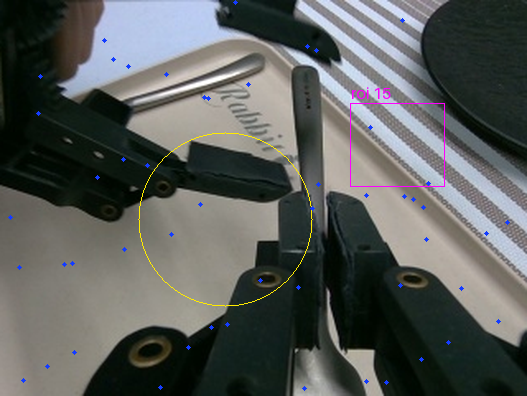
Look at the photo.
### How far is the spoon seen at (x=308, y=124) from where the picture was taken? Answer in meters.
Depth: 0.118 m.

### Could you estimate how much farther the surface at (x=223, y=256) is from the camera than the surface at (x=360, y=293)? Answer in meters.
0.125 m more distance.

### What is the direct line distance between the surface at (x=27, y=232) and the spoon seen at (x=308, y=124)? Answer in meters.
Estimated: 0.184 m.

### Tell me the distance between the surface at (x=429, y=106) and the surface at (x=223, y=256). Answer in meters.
Around 0.180 m, point to point.

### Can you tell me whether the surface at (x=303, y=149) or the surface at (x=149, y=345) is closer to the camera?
The surface at (x=149, y=345) is closest.

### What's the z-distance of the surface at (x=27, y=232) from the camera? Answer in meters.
Approximately 0.214 m.

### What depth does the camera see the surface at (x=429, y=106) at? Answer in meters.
Approximately 0.251 m.

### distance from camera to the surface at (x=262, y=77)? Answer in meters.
Depth: 0.277 m.

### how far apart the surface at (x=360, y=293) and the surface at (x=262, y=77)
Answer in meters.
About 0.235 m apart.

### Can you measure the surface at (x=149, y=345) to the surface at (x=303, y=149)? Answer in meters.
Close to 0.076 m.

